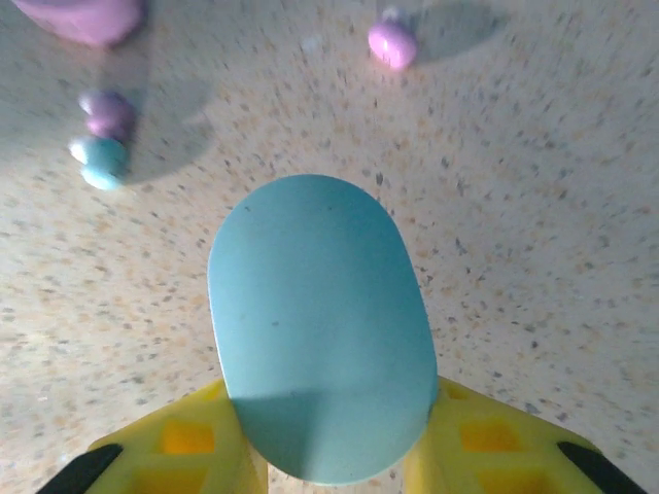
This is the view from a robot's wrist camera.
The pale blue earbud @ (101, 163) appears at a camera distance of 6.3 in.
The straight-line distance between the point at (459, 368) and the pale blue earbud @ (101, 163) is 6.2 in.
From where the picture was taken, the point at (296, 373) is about 2.8 in away.
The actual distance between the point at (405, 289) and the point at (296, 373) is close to 1.0 in.
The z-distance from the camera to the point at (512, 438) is 2.8 in.
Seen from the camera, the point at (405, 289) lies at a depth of 3.0 in.
